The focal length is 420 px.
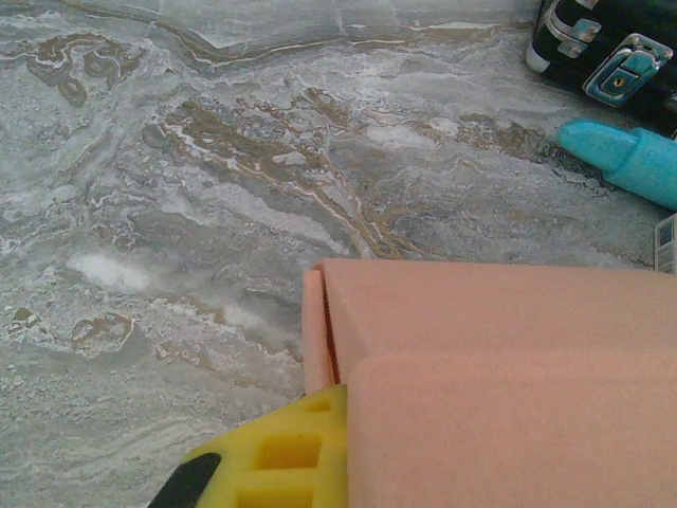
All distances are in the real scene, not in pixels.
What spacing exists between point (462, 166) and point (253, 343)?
5.74 inches

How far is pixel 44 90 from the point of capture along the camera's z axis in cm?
20.1

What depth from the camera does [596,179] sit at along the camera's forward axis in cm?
24.4

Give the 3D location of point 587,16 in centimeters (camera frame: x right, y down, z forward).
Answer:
(13.4, -13.1, 22.6)

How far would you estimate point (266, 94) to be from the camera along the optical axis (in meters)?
0.225

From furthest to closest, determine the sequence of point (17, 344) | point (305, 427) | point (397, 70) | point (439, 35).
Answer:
point (439, 35) > point (397, 70) > point (17, 344) > point (305, 427)

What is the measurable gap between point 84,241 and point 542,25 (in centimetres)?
27.6

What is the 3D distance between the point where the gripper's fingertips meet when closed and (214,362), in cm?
8.9

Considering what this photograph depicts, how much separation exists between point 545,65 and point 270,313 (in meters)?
0.227

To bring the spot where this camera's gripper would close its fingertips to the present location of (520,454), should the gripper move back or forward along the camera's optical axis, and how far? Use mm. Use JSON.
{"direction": "back", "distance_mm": 41}

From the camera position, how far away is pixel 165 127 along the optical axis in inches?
8.06

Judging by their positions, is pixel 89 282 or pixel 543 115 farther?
pixel 543 115

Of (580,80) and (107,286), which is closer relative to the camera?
(107,286)

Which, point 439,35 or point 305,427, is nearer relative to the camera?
point 305,427

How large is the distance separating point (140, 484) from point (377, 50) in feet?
0.827

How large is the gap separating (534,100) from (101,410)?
285 millimetres

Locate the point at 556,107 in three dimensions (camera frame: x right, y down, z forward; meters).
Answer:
(0.137, -0.094, 0.264)

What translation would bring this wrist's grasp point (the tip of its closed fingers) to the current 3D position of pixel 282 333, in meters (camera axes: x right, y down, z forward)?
(-0.027, -0.002, 0.081)

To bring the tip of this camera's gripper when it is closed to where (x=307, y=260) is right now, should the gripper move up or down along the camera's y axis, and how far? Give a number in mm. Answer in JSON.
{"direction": "up", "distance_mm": 32}

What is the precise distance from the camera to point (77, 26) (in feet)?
0.724

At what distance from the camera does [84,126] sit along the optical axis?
0.645ft

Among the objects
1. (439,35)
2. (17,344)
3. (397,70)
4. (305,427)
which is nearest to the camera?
(305,427)

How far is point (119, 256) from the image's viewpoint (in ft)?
0.572

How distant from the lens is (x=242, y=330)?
0.171 metres

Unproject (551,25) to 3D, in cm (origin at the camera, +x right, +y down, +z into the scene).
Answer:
(12.2, -13.4, 24.0)

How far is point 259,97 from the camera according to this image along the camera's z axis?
0.223 meters
